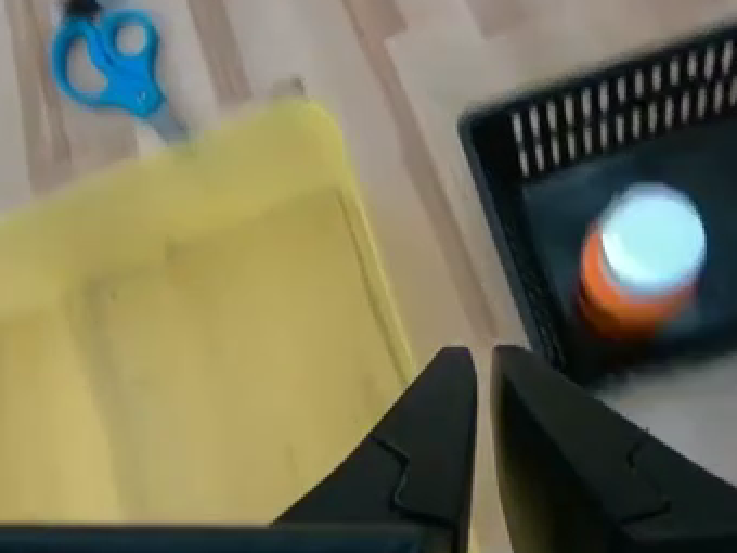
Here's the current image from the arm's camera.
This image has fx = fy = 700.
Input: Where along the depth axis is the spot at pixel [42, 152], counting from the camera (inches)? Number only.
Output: 14.4
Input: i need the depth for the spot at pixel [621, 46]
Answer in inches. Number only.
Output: 12.0
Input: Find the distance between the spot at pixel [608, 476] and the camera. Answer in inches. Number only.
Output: 2.6
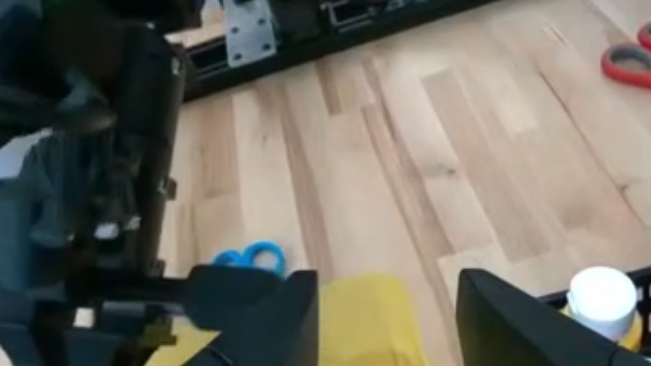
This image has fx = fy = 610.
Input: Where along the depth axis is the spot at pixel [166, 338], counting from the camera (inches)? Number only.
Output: 10.4
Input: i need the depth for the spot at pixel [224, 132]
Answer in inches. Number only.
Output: 22.6
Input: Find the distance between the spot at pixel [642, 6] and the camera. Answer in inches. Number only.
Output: 21.0
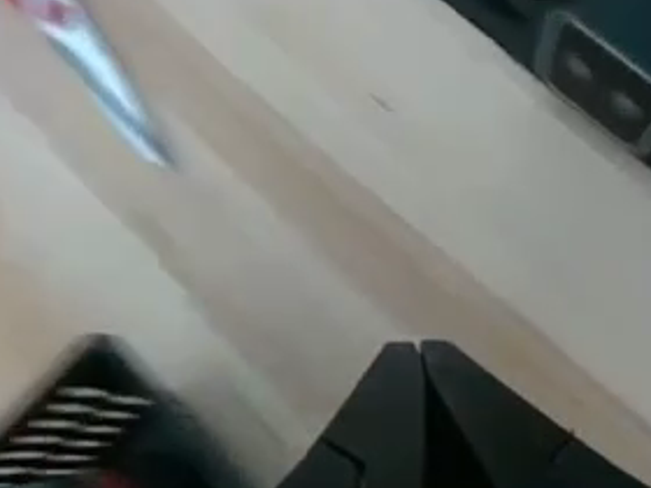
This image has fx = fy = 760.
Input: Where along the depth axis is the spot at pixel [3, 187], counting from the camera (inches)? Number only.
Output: 11.7
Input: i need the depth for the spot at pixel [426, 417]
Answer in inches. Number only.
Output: 3.2
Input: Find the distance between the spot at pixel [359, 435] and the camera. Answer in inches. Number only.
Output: 2.9
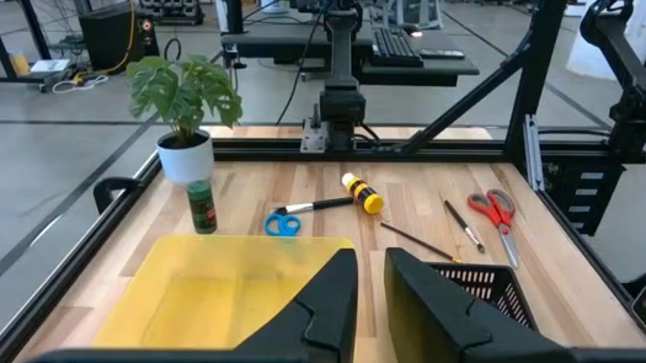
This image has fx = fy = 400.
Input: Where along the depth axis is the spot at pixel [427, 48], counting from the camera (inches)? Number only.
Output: 52.9
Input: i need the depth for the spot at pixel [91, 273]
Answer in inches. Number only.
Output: 22.0
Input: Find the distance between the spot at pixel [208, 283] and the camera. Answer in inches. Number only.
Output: 21.2
